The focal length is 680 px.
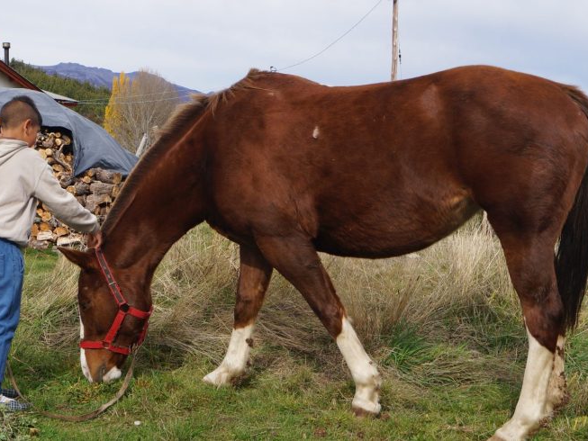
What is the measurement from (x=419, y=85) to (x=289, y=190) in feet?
3.16

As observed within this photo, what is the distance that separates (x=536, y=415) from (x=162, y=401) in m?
2.17

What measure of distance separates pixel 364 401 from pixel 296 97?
1.92m

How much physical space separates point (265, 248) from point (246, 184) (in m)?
0.41

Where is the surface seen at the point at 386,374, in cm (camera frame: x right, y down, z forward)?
(65, 109, 485)

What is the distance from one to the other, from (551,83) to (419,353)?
2168mm

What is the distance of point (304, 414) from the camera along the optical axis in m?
4.14

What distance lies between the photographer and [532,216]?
3663 mm

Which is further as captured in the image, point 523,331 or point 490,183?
point 523,331

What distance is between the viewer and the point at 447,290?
6.30 m

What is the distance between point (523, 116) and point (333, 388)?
2081 millimetres

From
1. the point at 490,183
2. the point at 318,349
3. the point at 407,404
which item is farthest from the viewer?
the point at 318,349

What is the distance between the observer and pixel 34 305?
18.9 feet

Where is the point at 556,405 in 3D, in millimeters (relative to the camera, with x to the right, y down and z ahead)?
(1491, 1054, 4010)

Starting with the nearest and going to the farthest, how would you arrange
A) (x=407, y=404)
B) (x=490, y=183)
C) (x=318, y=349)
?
(x=490, y=183), (x=407, y=404), (x=318, y=349)

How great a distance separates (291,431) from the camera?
3822 millimetres

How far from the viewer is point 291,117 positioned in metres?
4.21

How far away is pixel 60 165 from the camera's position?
11412mm

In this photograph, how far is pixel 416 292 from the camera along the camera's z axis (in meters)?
6.07

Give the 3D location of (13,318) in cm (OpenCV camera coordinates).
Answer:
(-167, 58, 390)

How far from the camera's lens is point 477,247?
7179 mm

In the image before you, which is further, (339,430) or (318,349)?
(318,349)
